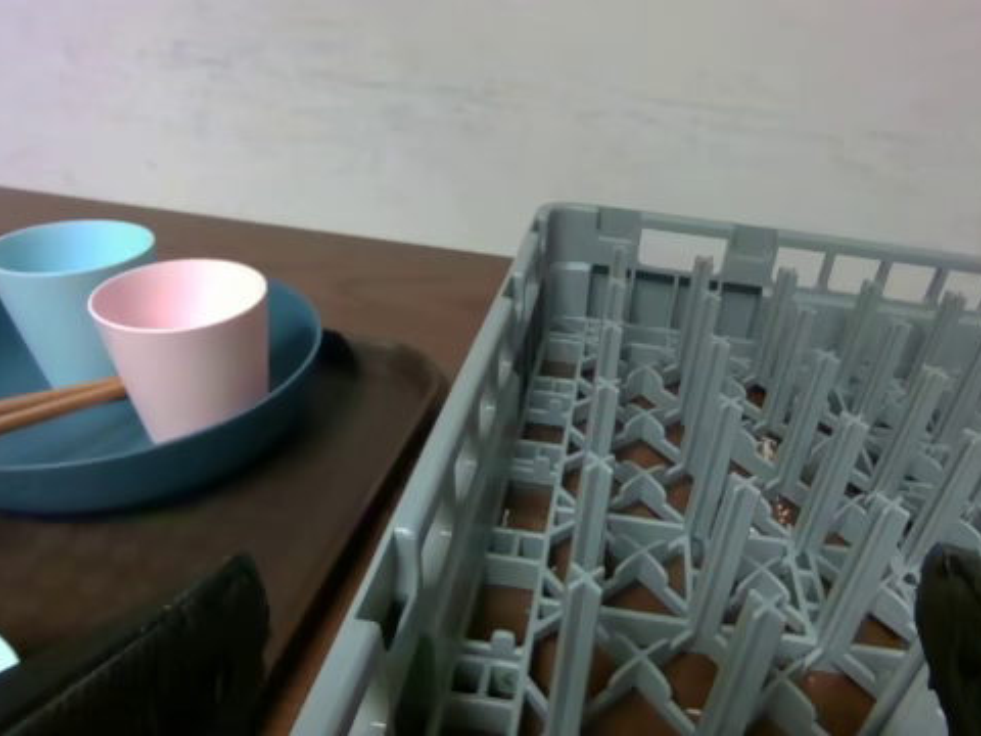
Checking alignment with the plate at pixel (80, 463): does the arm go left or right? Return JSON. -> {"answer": "left"}
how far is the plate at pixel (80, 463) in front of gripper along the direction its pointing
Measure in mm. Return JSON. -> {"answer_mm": 153}
